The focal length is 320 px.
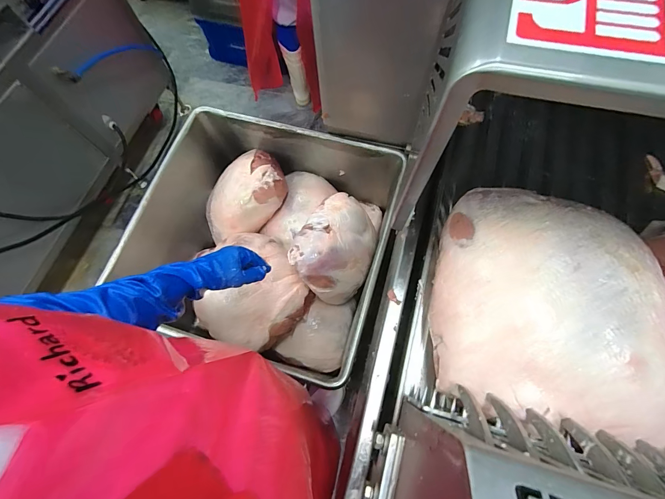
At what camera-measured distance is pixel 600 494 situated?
200mm

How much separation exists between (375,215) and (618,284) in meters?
0.883

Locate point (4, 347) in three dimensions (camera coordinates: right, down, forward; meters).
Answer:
(-0.189, 0.056, 0.186)

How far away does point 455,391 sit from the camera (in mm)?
373

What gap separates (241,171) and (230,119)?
0.163 m

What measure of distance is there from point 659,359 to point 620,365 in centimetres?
4.2

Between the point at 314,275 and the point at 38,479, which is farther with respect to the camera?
the point at 314,275

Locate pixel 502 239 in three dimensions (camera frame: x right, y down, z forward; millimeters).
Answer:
(202, -12, 384)

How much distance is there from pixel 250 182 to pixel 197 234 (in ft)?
1.059

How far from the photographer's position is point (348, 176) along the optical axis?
1.122 m

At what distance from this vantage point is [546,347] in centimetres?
32.5

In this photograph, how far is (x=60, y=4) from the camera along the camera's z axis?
114.9 centimetres

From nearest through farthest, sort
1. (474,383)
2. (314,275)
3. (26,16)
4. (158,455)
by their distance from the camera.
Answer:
(158,455) → (474,383) → (314,275) → (26,16)

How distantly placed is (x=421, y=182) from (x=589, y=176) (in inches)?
15.97

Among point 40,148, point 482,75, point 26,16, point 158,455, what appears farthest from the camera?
point 40,148

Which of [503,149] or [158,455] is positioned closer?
[158,455]

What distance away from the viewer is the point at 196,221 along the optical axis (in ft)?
3.768

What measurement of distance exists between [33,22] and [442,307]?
5.280ft

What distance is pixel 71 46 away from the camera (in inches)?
48.06

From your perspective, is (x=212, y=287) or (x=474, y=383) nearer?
(x=474, y=383)

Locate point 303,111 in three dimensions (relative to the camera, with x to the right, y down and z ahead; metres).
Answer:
(-0.171, -0.804, 1.880)

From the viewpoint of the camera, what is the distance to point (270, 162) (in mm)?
1050

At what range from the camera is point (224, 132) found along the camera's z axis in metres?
1.093
